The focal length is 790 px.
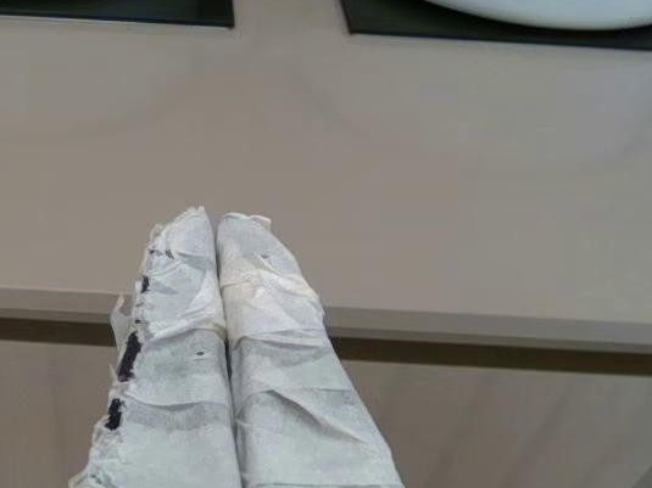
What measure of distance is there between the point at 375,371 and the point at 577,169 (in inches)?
7.73

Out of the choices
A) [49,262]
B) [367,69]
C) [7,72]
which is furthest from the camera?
[367,69]

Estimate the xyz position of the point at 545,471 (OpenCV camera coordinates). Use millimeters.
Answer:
(126, 135, 498)

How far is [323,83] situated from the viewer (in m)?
0.550

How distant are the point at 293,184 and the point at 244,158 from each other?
1.38 inches

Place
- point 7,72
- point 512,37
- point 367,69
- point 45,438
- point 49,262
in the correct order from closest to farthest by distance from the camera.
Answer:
1. point 49,262
2. point 45,438
3. point 7,72
4. point 367,69
5. point 512,37

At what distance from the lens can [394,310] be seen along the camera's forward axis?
15.82 inches

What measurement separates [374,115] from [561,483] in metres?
0.254

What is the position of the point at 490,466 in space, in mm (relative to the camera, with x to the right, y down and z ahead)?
(94, 131, 488)

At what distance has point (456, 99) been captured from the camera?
563mm

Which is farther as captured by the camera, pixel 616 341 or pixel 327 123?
pixel 327 123

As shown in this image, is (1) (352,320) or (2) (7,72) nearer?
(1) (352,320)

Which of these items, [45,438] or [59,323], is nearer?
[59,323]

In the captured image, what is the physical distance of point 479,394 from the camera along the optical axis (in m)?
0.442

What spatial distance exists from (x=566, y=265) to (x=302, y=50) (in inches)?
9.44

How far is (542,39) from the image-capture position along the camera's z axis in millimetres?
646

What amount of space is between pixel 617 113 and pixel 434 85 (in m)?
0.121

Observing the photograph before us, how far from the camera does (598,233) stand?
0.480 meters

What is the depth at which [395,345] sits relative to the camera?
1.378 ft

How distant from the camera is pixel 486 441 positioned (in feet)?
1.544

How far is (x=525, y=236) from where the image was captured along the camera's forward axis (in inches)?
18.36

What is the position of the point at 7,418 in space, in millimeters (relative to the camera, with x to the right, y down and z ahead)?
(-172, 95, 404)

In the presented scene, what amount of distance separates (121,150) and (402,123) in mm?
182
